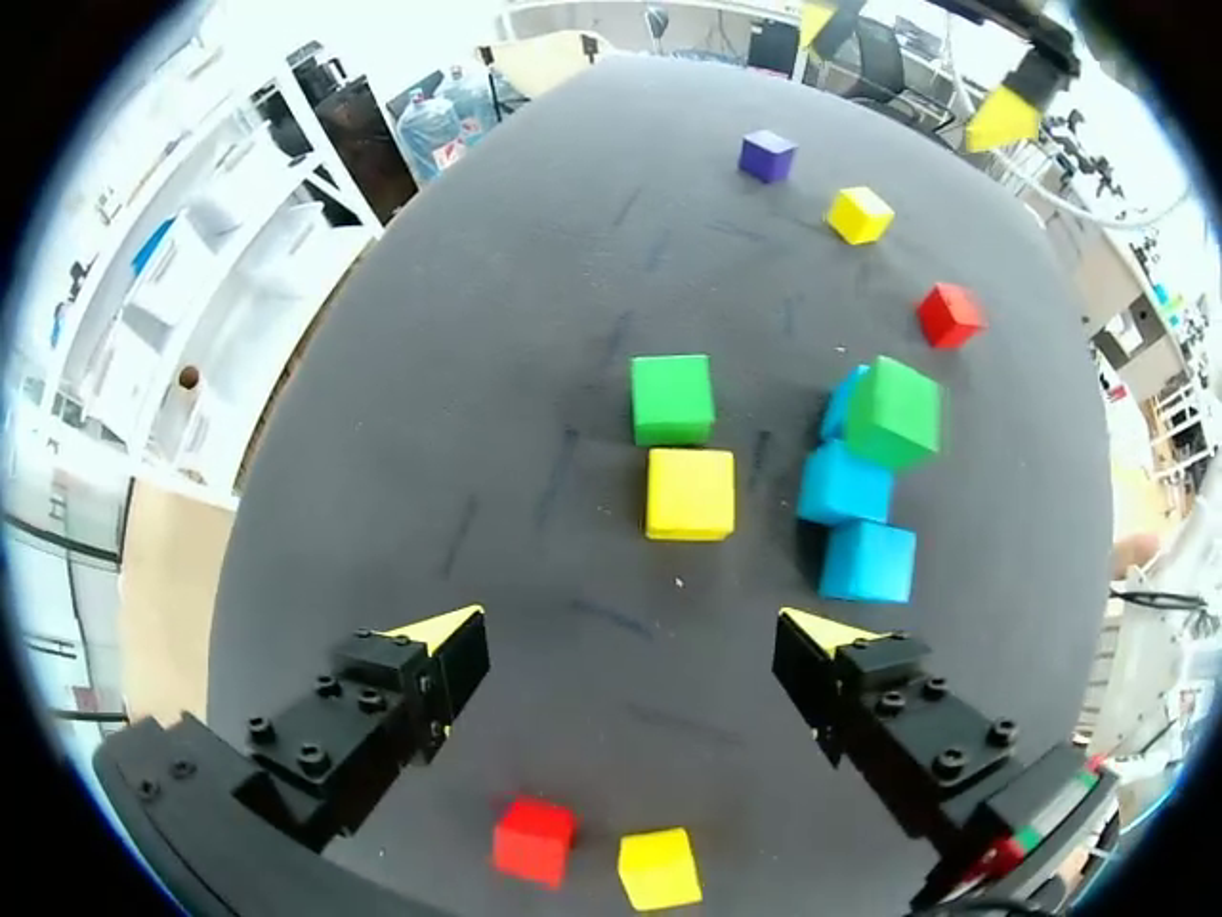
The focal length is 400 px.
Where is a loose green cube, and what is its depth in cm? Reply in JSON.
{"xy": [673, 398], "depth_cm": 15.5}
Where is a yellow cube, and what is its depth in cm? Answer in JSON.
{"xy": [688, 493], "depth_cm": 14.4}
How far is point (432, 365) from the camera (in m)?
0.197
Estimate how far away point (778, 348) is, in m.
0.193
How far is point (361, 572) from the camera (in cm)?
16.8
